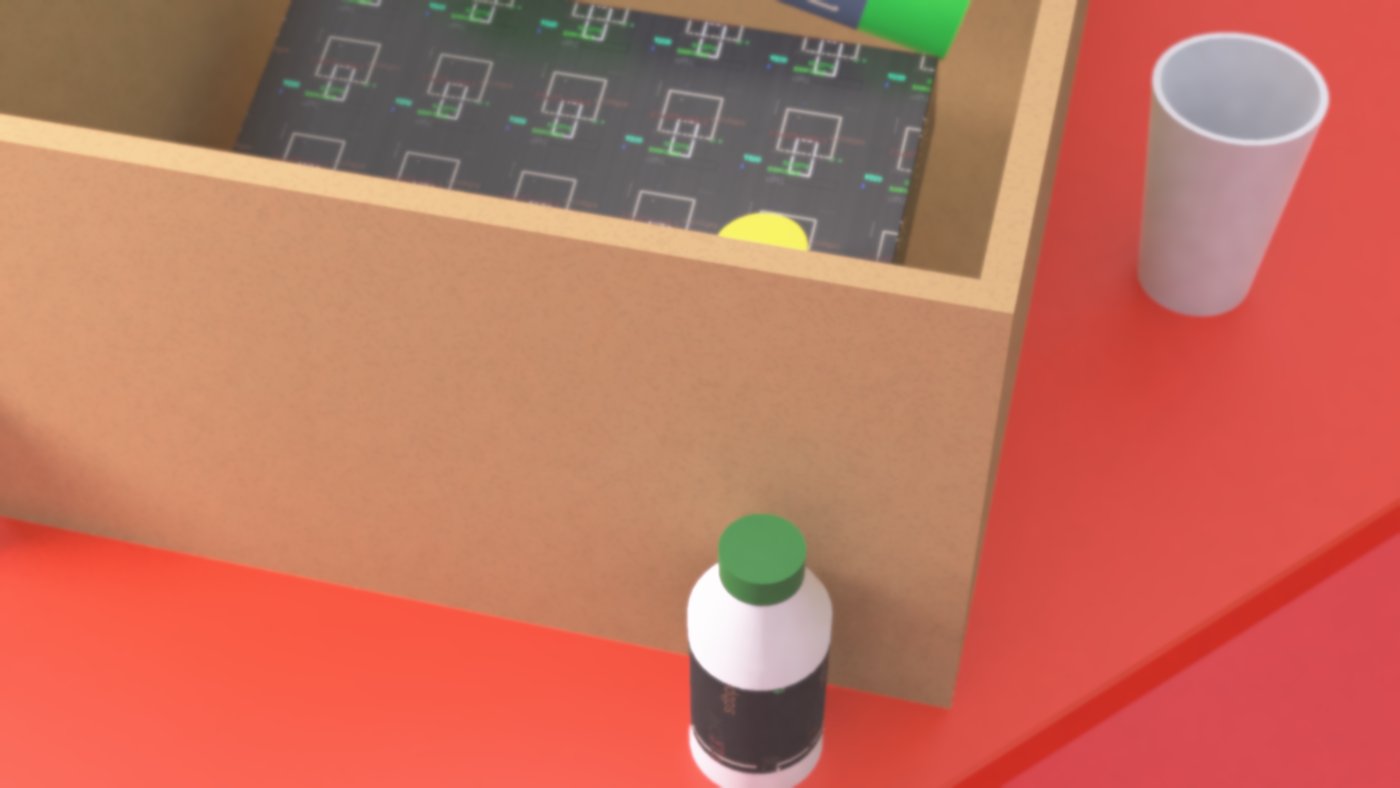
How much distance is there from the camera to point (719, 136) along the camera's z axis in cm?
88.2

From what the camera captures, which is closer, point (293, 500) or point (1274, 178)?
point (293, 500)

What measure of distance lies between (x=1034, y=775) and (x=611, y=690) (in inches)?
42.53

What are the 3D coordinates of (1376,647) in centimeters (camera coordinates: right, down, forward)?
(62.2, 23.3, 189.5)

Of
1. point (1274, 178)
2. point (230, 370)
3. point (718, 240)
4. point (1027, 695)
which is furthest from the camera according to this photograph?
point (1274, 178)

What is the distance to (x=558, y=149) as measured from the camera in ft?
2.902

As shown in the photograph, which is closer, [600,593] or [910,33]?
[600,593]

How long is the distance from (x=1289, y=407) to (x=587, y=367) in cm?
35.6

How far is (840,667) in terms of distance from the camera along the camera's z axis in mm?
792

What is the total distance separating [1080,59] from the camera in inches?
41.51

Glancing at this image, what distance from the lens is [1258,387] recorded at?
90.5cm

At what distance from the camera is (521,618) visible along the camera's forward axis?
82.1 cm

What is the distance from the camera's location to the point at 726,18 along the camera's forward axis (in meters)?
1.073

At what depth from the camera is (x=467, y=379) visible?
71.8 centimetres

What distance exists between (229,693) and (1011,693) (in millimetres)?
304

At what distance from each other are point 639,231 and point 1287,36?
54.0 cm

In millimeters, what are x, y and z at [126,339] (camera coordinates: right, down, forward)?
(-208, -20, 749)
